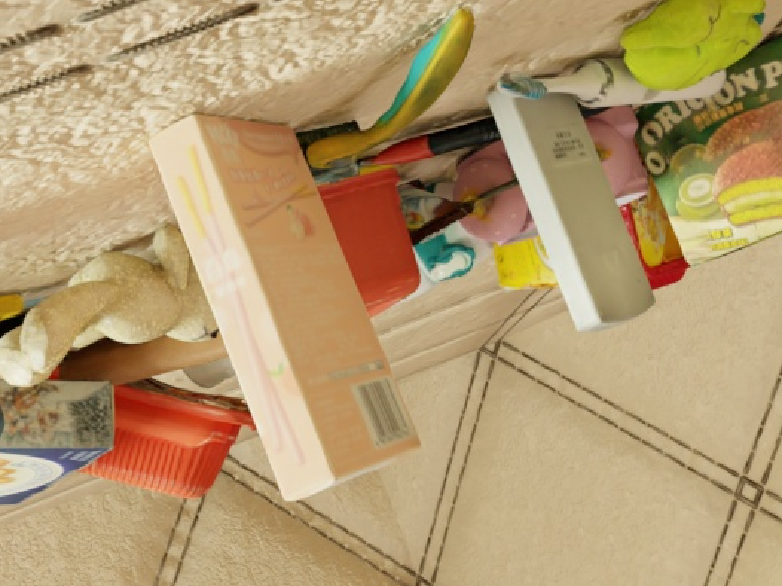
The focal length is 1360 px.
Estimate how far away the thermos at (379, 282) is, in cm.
90.7
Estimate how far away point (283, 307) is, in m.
0.556
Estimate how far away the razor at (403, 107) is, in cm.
59.0
